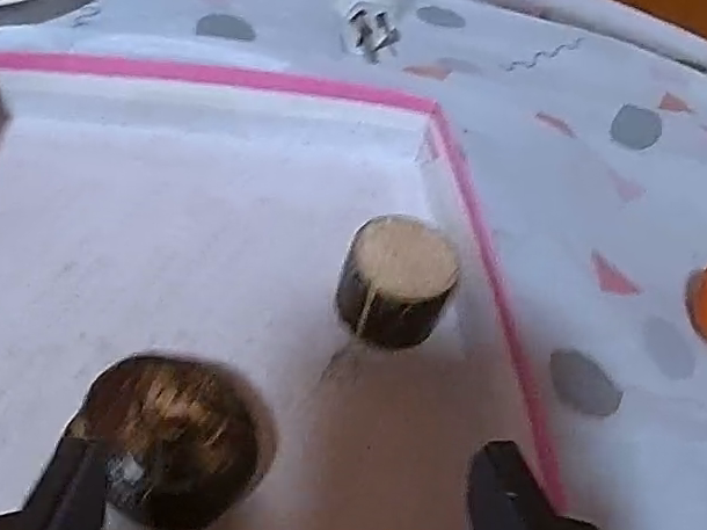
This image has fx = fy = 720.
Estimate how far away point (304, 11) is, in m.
0.383
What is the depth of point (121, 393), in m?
0.168
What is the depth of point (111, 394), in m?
0.168
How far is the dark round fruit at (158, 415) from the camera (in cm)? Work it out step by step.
True span ~ 4.5 cm
Endpoints: (123, 360), (222, 514)
Span in pixels = sqrt((222 - 123)**2 + (514 - 360)**2) = 183 px
Depth = focal length * true span / span in pixels = 720 * 4.5 / 183 = 17.7 cm
